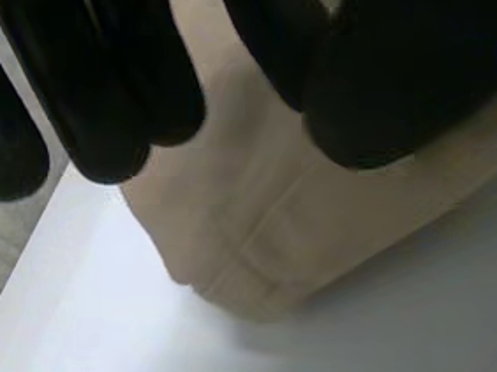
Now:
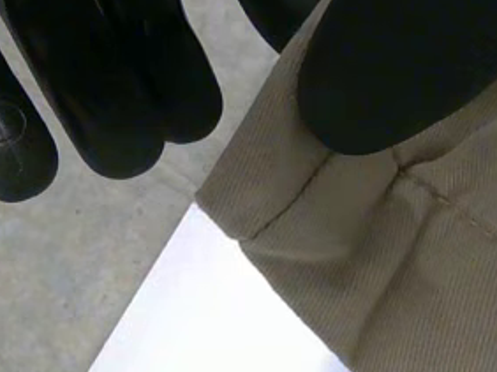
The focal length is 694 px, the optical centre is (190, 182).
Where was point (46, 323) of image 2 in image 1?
out of view
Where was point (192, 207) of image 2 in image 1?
[17, 269]
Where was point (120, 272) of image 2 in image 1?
out of view
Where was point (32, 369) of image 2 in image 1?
out of view
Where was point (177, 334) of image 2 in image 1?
out of view
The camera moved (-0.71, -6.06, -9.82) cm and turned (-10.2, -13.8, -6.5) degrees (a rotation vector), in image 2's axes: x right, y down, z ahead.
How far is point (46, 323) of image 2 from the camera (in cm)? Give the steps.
Same point in image 1: out of view, so can't triangulate
Depth by eye ~ 62.6 cm
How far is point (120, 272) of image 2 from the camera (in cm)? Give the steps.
Same point in image 1: out of view, so can't triangulate
Depth by eye ~ 64.9 cm
